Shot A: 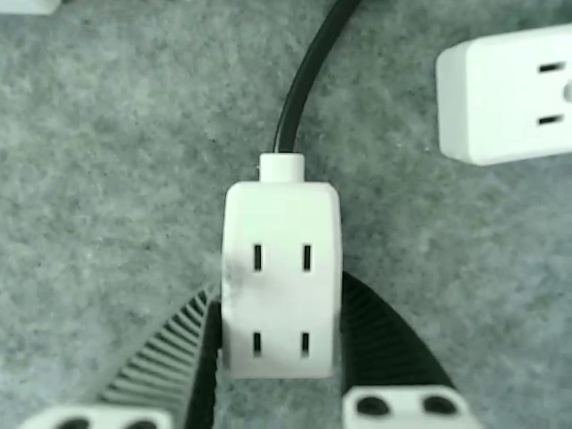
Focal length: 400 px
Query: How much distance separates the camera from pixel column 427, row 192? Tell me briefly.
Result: Around 0.126 m.
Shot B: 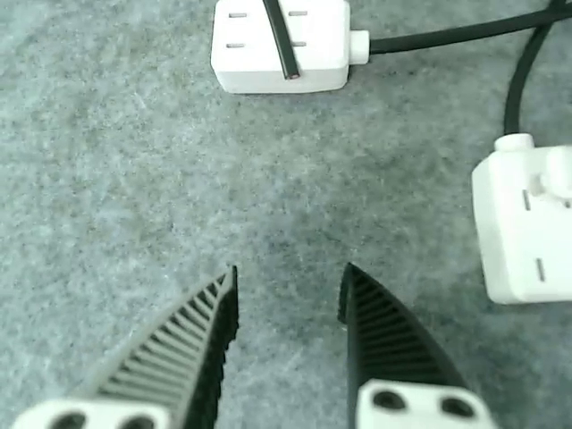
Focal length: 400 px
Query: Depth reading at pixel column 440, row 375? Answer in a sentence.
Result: It's 0.081 m away.
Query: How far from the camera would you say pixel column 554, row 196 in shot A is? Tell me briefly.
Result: 0.131 m from the camera.
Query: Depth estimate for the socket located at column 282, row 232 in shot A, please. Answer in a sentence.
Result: The depth is 0.096 m.
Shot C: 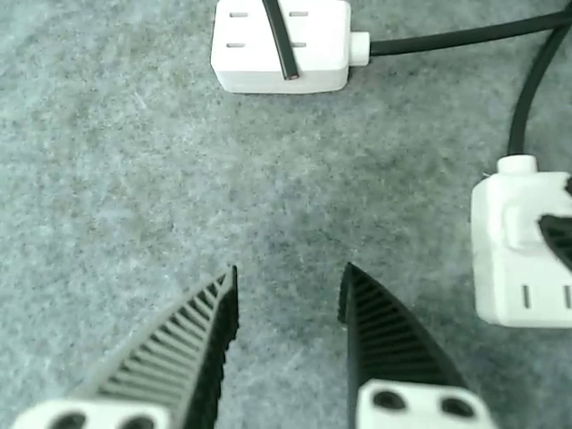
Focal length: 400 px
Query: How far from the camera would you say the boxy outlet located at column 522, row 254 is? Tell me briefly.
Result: 0.127 m.
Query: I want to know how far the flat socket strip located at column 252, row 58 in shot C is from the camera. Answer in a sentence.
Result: It's about 0.146 m away.
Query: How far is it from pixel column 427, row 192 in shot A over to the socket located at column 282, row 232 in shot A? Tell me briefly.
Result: Roughly 0.055 m.
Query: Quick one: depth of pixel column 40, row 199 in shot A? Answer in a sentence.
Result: Pixel column 40, row 199 in shot A sits about 0.113 m away.
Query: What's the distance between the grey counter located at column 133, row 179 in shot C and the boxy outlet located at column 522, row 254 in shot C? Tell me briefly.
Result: Approximately 0.146 m.
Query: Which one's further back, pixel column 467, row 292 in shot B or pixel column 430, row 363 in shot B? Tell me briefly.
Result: Farther: pixel column 467, row 292 in shot B
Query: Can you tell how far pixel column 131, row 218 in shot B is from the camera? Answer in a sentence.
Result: The depth is 0.165 m.
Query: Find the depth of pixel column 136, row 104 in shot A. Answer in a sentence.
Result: It's about 0.109 m away.
